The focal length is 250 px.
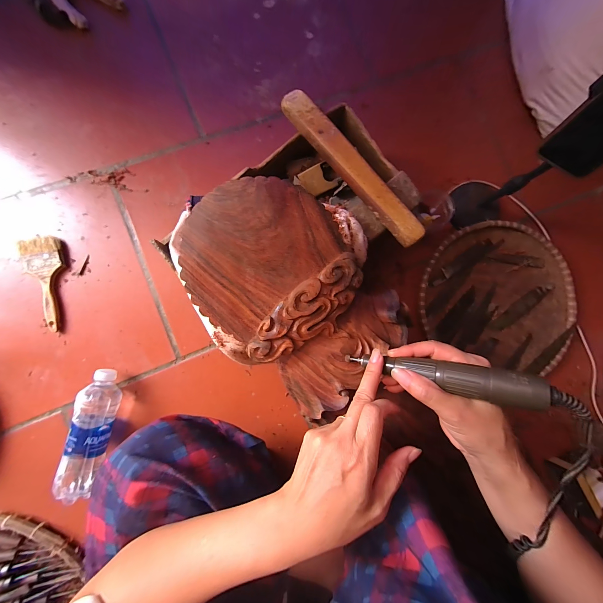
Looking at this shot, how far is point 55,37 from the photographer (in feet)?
1.646

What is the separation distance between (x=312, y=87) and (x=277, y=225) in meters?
0.484

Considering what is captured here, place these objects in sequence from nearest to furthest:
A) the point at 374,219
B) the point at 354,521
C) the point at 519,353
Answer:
the point at 354,521, the point at 374,219, the point at 519,353

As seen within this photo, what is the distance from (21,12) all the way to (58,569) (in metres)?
1.050

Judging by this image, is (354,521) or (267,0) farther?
(267,0)

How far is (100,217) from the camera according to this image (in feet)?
1.650

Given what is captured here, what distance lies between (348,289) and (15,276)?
0.618 metres

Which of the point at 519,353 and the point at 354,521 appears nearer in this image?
the point at 354,521

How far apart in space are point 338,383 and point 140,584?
0.243 meters

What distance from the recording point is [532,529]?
218mm

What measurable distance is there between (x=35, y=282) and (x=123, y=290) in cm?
15.2

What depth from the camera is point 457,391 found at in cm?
21.5

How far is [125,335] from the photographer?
486 millimetres

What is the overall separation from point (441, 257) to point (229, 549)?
563 millimetres

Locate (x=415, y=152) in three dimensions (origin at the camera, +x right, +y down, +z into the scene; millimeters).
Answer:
(258, -338, 575)

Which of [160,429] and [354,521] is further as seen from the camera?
[160,429]

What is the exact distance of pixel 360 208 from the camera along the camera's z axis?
1.332 feet

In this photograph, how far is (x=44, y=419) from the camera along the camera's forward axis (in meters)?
0.467

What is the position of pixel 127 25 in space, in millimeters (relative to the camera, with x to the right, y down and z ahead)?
(-366, -581, 534)

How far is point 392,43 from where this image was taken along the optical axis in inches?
22.85

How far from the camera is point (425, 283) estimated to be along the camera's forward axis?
1.669 feet

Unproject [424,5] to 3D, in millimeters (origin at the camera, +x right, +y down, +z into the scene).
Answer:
(285, -686, 588)

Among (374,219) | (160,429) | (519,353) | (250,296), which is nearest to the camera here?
(250,296)
